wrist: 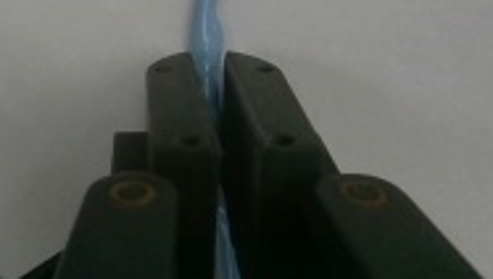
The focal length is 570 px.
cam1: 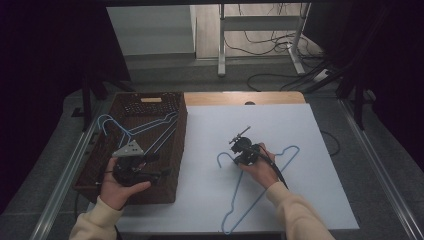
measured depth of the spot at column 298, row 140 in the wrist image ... 2.8 inches
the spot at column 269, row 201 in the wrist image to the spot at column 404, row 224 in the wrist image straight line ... 0.6 inches
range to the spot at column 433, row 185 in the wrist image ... 4.6 inches
